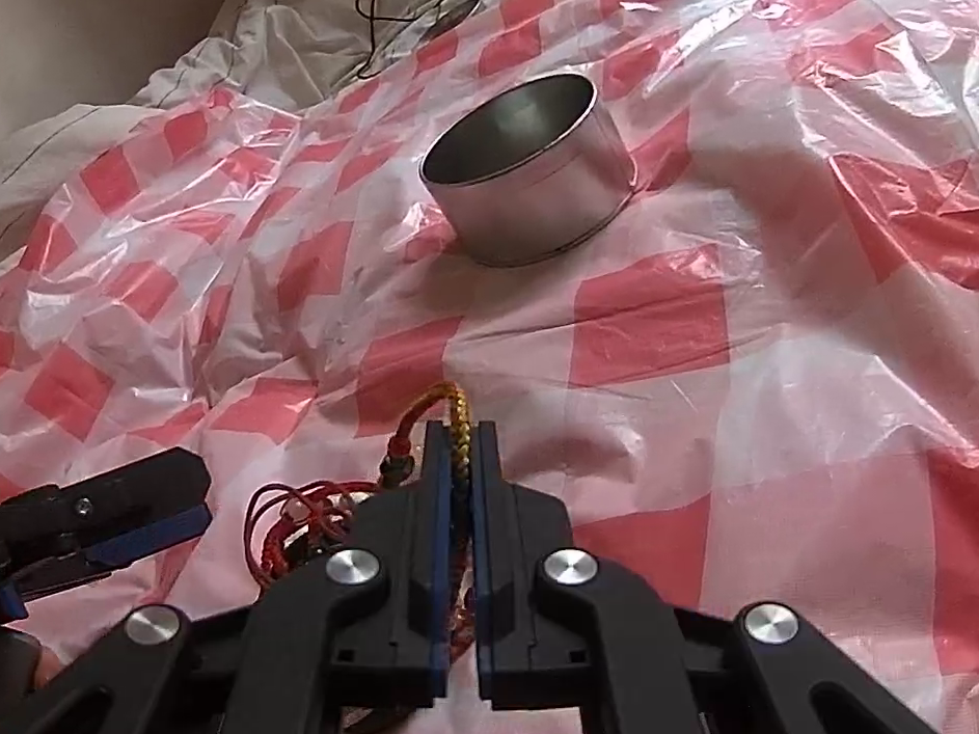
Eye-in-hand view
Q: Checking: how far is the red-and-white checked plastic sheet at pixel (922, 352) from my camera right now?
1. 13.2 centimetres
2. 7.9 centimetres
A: 1. 13.2 centimetres
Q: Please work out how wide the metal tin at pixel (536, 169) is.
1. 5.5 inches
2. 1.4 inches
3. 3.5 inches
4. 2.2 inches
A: 3. 3.5 inches
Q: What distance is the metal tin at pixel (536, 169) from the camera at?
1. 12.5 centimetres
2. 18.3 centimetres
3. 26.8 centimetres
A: 3. 26.8 centimetres
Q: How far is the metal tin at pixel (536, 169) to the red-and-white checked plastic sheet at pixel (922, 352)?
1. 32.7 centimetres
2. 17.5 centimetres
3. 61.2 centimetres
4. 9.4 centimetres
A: 2. 17.5 centimetres
